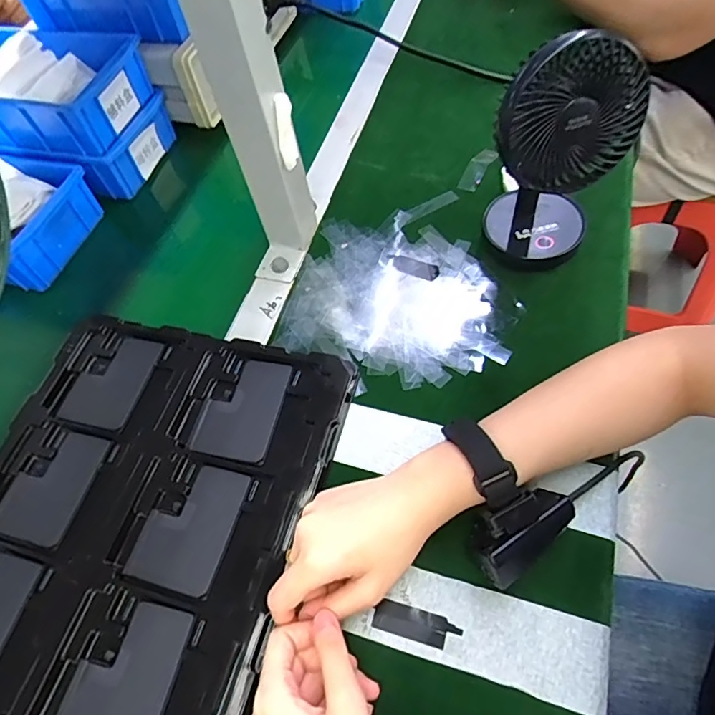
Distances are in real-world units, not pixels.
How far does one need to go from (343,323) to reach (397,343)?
5.6 cm

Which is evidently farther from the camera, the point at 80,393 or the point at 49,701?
the point at 80,393

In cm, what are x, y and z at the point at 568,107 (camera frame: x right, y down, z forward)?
(15.1, -17.9, 36.5)

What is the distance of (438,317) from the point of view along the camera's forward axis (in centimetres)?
47.0

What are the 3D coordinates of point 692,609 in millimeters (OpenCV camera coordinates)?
(321, 242, 487)

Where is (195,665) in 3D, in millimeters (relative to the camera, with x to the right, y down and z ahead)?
(-106, 202, 333)

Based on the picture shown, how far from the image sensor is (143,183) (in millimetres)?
629

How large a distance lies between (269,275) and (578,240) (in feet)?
0.991

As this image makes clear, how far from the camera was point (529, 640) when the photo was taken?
32.8 centimetres

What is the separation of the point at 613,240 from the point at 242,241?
503 millimetres

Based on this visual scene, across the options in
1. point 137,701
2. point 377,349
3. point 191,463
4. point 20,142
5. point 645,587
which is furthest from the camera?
point 20,142

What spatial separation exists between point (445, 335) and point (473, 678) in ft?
0.856

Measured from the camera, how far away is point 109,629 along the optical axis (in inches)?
13.84

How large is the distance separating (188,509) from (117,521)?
0.053 meters

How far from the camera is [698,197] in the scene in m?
1.039

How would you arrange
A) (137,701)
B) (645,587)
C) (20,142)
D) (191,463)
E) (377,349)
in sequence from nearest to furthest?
(137,701), (191,463), (377,349), (645,587), (20,142)

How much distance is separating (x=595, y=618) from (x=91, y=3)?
0.773 metres

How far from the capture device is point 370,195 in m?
0.565

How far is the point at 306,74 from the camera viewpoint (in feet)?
2.929

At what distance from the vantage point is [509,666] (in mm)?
321

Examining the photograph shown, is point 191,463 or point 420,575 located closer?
point 420,575

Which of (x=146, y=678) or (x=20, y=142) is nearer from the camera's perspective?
(x=146, y=678)

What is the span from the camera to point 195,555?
0.371 metres
